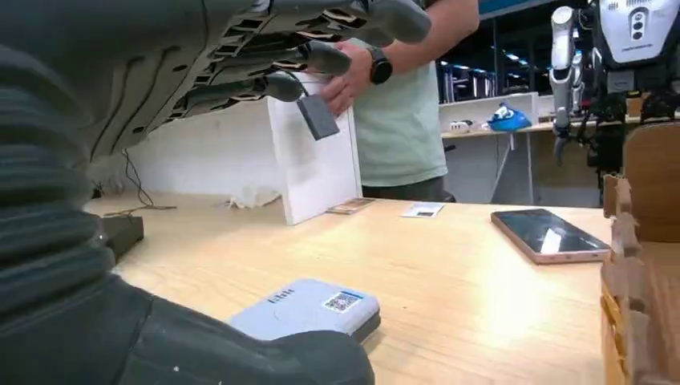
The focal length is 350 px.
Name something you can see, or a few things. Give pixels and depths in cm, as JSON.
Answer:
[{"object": "card", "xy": [422, 210], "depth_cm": 57.1}]

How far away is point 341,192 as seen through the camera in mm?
657

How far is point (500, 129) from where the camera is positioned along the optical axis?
2455mm

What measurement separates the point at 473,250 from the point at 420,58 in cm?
44.1

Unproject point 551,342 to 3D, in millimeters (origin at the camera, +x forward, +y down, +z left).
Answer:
(226, 98, -139)

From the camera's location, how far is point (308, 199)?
588mm

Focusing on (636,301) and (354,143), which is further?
(354,143)

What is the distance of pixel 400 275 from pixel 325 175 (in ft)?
1.006

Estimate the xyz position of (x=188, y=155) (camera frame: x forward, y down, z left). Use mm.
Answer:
(1067, -120, 466)

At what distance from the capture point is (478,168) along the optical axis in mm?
2936

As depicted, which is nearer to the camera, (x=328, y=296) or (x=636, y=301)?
(x=636, y=301)

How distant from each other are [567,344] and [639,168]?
0.396 ft

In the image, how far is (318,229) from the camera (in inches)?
20.80

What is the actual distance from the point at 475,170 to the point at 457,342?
2.937 metres

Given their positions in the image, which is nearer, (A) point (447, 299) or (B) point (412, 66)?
(A) point (447, 299)

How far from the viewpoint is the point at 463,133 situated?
262.8cm

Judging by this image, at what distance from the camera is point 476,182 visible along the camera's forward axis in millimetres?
2974

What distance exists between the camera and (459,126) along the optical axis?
8.917ft
